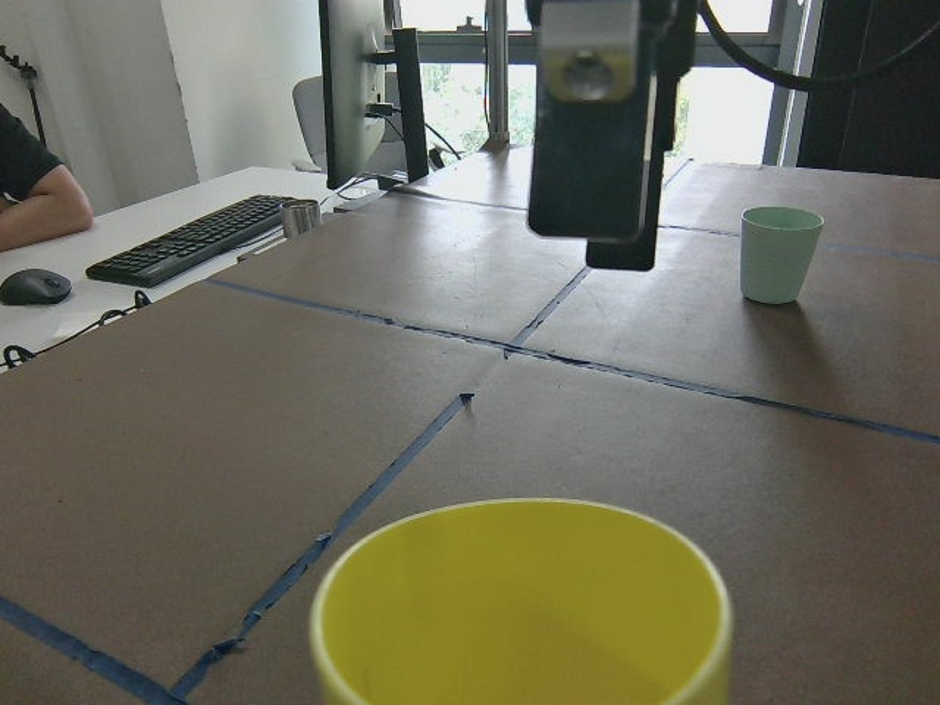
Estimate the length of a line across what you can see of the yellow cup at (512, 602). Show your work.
Real size ≈ 7.7 cm
Edges: (313, 602), (729, 602)
Size in the image = 729 − 313 = 416 px
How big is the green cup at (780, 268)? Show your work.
Real size ≈ 10.1 cm
Edges: (779, 303), (783, 208)
Size in the image = √((783 − 779)² + (303 − 208)²) = 95 px
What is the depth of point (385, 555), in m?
0.147
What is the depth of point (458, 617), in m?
0.152
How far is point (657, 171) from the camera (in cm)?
21.6
